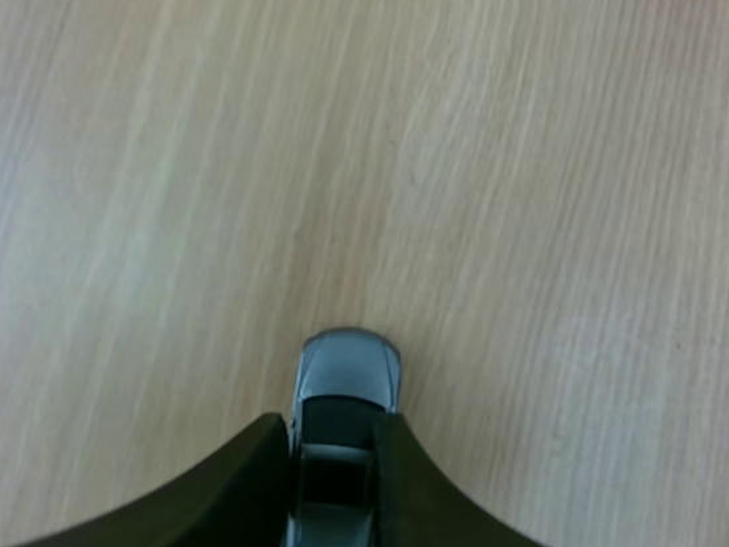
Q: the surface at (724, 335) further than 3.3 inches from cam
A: yes
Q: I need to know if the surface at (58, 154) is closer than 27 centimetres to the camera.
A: yes
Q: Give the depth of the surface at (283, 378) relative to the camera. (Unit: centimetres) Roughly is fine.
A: 14 centimetres
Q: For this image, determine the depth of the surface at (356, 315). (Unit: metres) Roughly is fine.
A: 0.14 metres
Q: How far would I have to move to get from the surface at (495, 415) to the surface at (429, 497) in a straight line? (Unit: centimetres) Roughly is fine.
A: 7 centimetres
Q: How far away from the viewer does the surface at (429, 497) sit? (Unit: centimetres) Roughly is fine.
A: 7 centimetres
